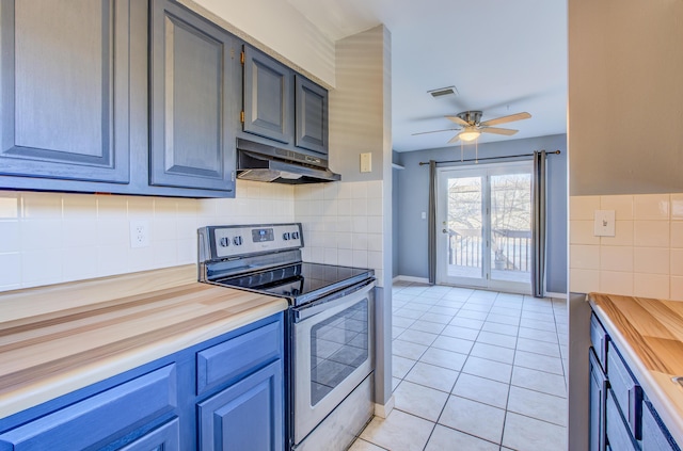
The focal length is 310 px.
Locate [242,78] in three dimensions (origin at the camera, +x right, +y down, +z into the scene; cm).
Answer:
(-50, -74, 159)

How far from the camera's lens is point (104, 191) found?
1.10 metres

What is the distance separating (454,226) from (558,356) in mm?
2798

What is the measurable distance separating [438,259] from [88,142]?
5062 millimetres

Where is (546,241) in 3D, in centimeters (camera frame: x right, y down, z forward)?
(295, 23, 453)

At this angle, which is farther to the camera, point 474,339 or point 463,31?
point 474,339

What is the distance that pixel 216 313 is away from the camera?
1146 millimetres

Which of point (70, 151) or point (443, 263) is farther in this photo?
point (443, 263)

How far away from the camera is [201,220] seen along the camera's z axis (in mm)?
1708

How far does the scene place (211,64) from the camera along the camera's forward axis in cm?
143

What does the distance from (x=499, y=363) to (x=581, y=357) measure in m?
1.32

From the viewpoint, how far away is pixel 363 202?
6.64ft

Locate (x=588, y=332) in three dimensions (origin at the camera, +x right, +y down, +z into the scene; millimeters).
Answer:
(1108, 478, 1411)

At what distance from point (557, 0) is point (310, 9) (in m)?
1.39

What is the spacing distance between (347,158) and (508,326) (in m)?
2.71

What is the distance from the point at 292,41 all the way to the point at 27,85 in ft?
4.17

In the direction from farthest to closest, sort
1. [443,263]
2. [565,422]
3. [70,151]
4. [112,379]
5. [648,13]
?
1. [443,263]
2. [565,422]
3. [648,13]
4. [70,151]
5. [112,379]

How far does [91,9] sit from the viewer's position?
3.37ft

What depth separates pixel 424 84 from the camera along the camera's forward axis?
9.24ft

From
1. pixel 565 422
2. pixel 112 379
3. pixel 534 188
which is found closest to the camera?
pixel 112 379

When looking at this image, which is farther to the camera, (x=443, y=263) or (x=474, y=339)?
(x=443, y=263)

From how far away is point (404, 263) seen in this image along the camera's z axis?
5707 mm
